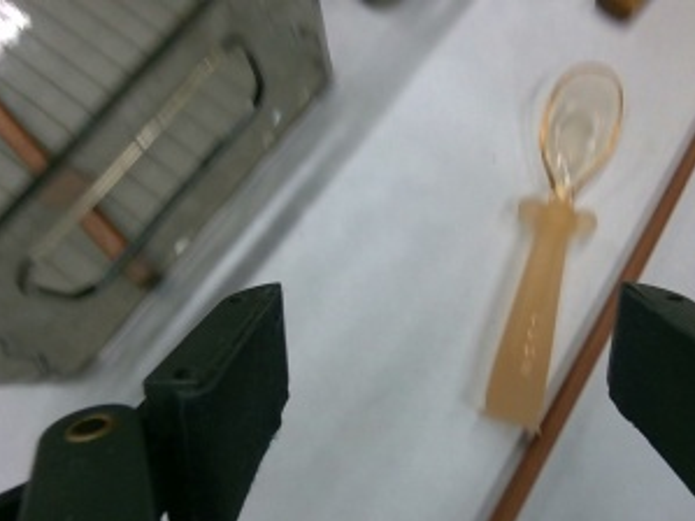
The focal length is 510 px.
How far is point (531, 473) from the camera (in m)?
0.167
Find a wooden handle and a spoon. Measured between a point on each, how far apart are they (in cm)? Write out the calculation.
Wooden handle: pixel (519, 373), depth: about 16.4 cm
Spoon: pixel (582, 115), depth: about 19.5 cm
Offset in the image plane: about 9.9 cm
Depth offset = 19.5 - 16.4 = 3.1 cm
Straight-line distance = sqrt(offset in the image plane^2 + depth offset^2) = sqrt(9.9^2 + 3.1^2) = 10.4 cm
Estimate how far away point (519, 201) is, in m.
0.187
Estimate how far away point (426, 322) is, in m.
0.178
